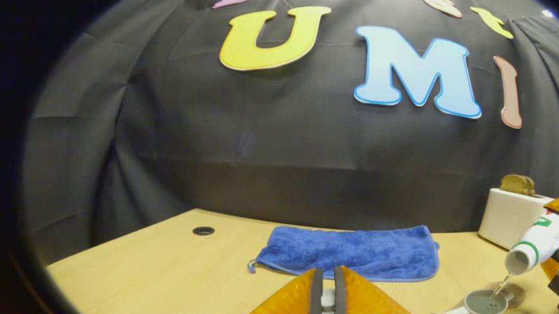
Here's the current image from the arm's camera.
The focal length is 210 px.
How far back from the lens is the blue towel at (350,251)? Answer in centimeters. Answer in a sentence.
Its depth is about 35.5 cm.
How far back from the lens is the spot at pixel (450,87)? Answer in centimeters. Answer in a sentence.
Its depth is about 44.1 cm.
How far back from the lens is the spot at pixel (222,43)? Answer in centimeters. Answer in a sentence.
Its depth is about 61.5 cm.
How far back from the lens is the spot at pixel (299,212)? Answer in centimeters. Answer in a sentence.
Its depth is about 60.2 cm.
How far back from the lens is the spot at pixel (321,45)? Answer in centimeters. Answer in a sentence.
Its depth is about 57.0 cm.
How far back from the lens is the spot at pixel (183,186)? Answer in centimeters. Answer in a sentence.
Its depth is about 69.1 cm.
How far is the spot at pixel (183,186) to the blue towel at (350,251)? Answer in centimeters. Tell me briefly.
Just about 60.3 cm.
